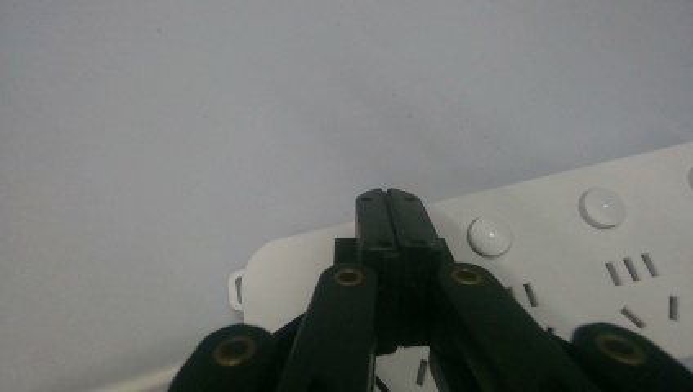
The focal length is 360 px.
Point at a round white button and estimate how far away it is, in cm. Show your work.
Position in the image: (492, 237)
Endpoints: (469, 227), (508, 247)
Size in the image = sqrt((508 - 469)^2 + (247 - 227)^2) = 44 px
Actual size: about 1.5 cm
Depth = focal length * actual size / size in the image = 360 * 1.5 / 44 = 12.3 cm
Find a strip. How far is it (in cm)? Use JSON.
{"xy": [558, 263], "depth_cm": 12.0}
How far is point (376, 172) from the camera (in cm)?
16.8
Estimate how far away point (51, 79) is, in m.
0.194
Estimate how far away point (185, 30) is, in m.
0.202
